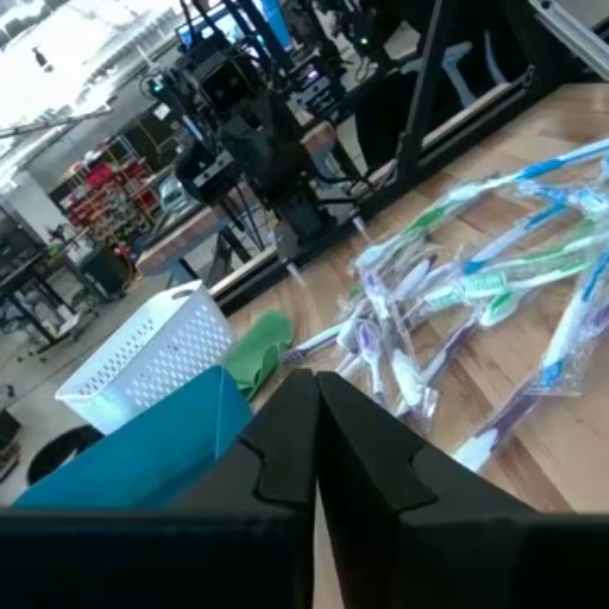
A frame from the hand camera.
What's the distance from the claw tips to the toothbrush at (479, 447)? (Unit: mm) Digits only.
231
